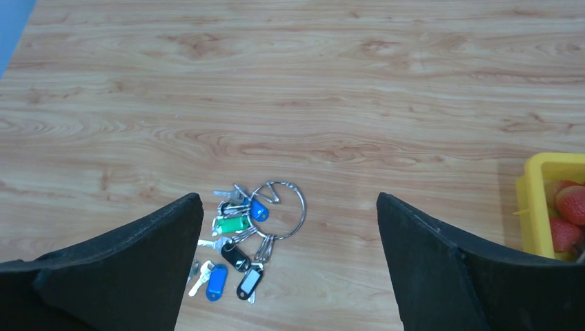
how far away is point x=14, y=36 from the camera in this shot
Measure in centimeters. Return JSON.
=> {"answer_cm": 65.0}
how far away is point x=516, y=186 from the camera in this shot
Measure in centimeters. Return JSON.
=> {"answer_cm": 37.5}
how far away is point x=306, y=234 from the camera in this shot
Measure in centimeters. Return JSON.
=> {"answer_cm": 40.6}
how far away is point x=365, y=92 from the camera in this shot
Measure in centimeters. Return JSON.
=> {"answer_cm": 45.4}
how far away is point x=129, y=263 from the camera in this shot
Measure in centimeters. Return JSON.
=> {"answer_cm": 8.4}
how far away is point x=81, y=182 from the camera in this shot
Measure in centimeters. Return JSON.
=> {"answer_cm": 49.6}
